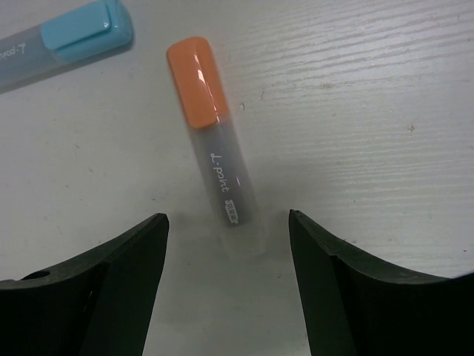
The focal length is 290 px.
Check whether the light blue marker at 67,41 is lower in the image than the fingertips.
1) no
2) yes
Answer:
1
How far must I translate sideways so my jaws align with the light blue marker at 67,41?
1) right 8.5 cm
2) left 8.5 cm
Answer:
2
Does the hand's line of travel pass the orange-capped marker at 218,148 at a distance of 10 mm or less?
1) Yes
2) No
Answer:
2
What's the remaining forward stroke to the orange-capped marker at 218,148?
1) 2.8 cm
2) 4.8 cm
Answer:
1
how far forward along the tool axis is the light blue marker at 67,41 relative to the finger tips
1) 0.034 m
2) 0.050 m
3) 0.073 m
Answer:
3
